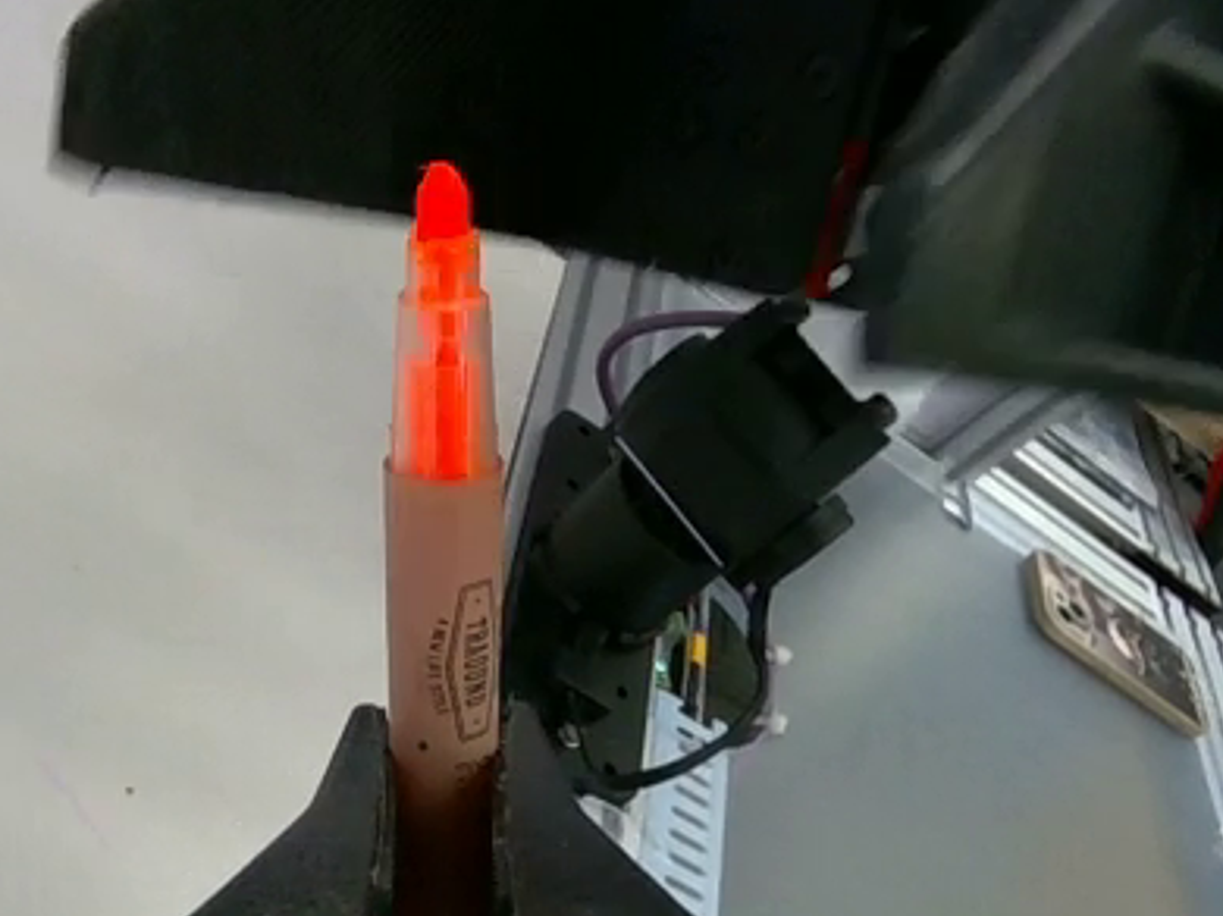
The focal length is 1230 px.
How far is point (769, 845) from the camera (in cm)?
51.6
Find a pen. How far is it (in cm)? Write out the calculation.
Position in the image: (446, 472)
Opposite edges: (390, 635), (497, 635)
Size in the image = 497 - 390 = 107 px
Physical size ~ 1.0 cm
Depth = focal length * physical size / size in the image = 1230 * 1.0 / 107 = 11.5 cm
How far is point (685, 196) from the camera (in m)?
0.160
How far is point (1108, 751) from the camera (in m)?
0.721
